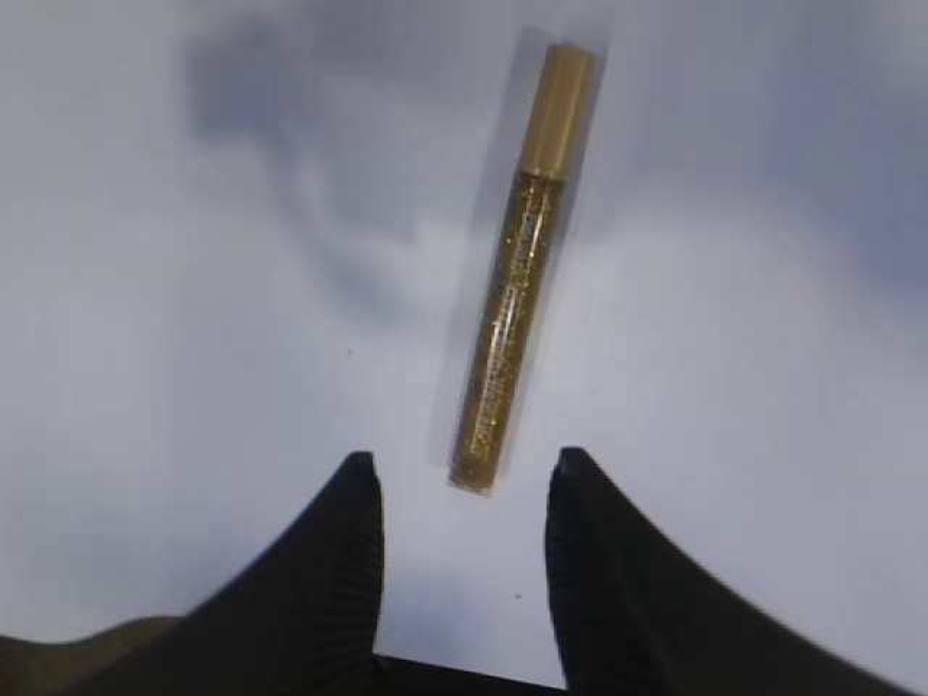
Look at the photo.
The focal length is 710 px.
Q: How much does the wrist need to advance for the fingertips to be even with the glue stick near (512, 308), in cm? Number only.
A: 8.1
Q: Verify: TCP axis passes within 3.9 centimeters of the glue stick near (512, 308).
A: Yep
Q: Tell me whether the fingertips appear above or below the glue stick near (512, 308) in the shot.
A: Below
